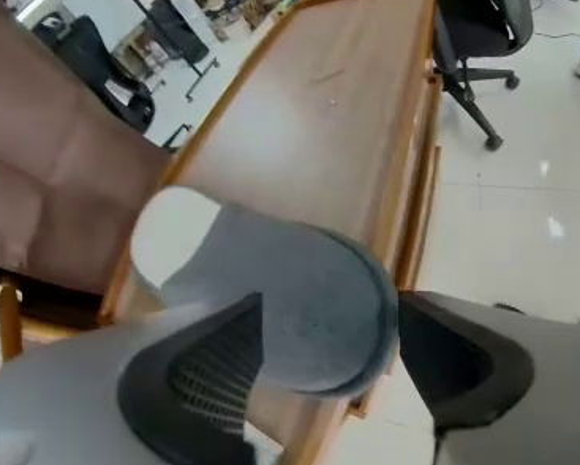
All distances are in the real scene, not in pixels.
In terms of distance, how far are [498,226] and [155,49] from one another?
14.212 ft

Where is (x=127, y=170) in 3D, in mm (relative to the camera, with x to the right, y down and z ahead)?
(-234, -78, 309)

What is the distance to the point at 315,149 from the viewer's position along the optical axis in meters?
0.213

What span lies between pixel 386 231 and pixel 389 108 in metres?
0.122

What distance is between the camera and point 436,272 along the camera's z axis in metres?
0.665

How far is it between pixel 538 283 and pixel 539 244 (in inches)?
5.03

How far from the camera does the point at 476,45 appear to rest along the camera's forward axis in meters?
0.374

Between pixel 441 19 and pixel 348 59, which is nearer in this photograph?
pixel 348 59

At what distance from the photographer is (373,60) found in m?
0.215

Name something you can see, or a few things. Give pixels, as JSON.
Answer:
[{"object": "slipper", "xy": [286, 288]}]

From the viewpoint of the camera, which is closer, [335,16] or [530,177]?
[335,16]

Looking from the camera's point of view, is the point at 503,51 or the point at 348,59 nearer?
the point at 348,59

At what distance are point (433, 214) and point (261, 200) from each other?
0.712m

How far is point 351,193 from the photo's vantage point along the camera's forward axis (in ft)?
0.588

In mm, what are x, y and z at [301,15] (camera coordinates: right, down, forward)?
(5, -413, 344)

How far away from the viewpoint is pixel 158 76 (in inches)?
110.58

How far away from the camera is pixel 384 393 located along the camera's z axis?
640 millimetres

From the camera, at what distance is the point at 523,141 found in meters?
0.594
